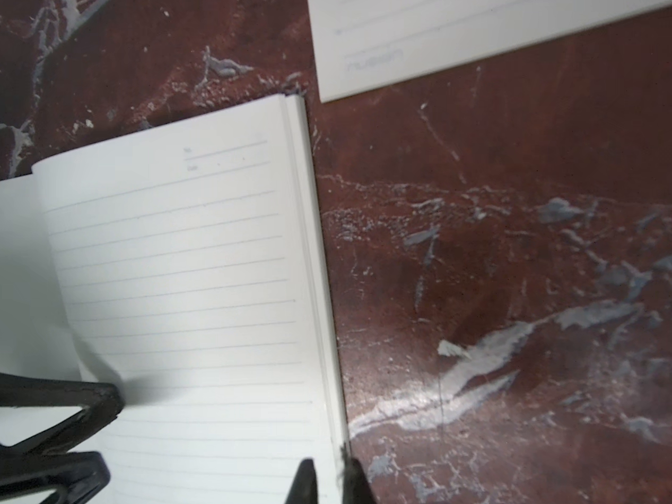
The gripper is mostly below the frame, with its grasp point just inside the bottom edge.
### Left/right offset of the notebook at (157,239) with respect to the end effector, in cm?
left by 8 centimetres

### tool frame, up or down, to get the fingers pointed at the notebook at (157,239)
up

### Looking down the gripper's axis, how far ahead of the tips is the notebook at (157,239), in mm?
90 millimetres

